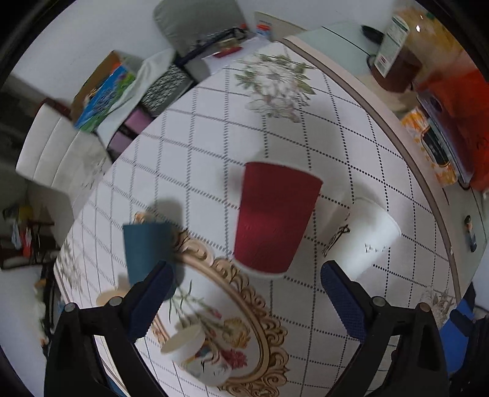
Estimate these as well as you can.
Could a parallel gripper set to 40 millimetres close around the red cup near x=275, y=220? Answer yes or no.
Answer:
no
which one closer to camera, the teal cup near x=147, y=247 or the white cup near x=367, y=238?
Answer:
white cup
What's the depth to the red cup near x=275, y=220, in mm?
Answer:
168
